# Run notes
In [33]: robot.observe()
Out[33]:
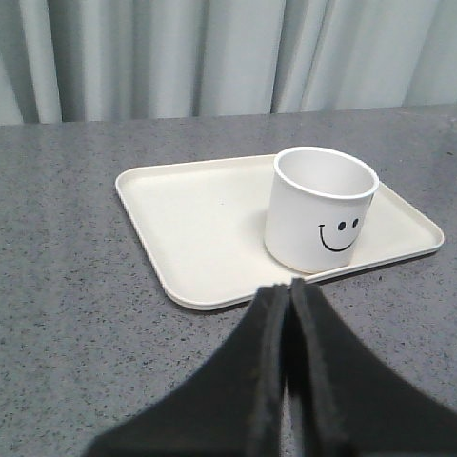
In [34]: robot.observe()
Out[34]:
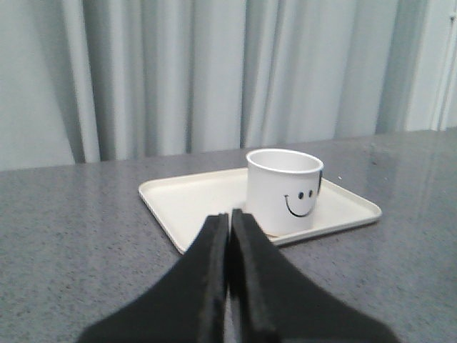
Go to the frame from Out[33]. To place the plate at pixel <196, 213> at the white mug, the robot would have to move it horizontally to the right in the image.
